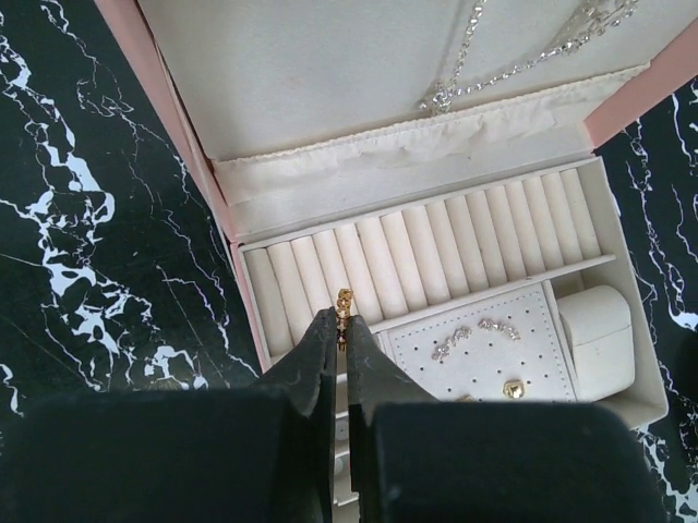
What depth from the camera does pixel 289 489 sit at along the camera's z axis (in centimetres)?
4.4

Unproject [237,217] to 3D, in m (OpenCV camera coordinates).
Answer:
(-0.060, -0.025, 0.223)

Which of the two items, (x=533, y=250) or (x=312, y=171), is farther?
(x=533, y=250)

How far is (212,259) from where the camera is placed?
0.977 ft

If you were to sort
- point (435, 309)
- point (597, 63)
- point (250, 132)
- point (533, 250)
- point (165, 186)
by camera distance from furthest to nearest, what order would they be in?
point (165, 186) → point (533, 250) → point (435, 309) → point (597, 63) → point (250, 132)

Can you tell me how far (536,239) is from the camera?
0.267m

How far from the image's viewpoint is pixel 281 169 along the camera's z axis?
19.3 cm

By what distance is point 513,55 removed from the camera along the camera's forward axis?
16.7cm

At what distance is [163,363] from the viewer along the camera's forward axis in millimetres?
289

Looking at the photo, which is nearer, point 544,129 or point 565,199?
point 544,129

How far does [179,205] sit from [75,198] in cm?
6.7

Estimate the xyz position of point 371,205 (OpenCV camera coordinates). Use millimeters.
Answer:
(12, -33, 238)

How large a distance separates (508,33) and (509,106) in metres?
0.056

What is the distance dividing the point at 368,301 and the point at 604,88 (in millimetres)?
169

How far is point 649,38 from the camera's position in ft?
0.618

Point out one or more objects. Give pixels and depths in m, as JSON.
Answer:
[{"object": "open pink box", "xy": [180, 121], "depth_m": 0.121}]

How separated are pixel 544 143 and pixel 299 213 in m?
0.154

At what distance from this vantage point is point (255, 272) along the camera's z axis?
23.3cm
